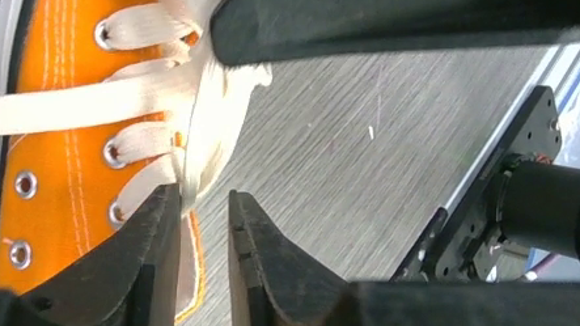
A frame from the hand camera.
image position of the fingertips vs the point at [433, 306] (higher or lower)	higher
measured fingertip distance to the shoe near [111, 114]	3.3cm
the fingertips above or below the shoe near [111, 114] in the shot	below
